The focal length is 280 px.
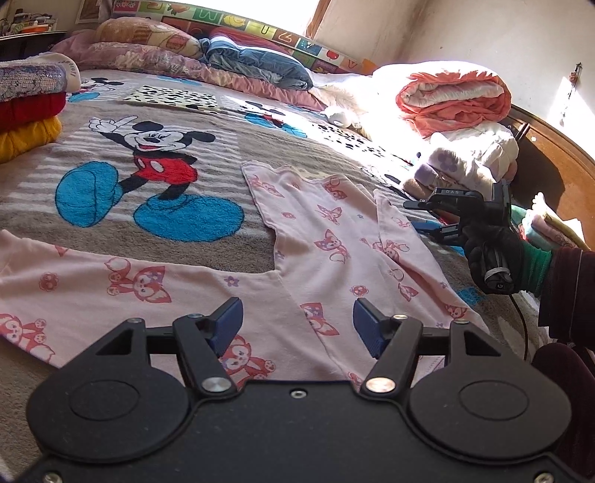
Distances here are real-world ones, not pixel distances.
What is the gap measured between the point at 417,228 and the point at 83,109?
689 millimetres

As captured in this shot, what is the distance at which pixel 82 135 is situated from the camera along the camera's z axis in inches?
11.83

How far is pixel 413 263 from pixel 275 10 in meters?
1.76

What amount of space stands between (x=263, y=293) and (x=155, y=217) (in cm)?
12.2

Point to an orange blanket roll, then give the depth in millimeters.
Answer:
(453, 97), 863 millimeters

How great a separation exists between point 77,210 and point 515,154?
1259 millimetres

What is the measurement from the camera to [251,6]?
1.22m

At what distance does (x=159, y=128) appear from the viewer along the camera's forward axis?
0.42 m

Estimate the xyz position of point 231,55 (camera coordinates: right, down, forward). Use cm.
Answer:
(-30.3, -82.2, 101.7)

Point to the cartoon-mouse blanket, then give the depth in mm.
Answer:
(222, 148), 423 mm

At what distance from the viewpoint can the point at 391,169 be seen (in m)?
0.76

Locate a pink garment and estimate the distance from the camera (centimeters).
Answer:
[323, 237], 30.4 centimeters

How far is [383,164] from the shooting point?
0.79 m

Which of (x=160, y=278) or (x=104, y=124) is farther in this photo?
(x=104, y=124)

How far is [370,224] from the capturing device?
1.293 ft

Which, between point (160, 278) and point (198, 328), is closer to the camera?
point (198, 328)

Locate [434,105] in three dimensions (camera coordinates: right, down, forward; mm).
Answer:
(527, -525, 903)

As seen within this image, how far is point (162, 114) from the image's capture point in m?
0.48

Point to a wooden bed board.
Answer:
[550,167]

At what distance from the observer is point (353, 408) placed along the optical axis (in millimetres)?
51

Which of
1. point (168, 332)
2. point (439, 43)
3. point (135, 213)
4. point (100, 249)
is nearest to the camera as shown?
point (168, 332)
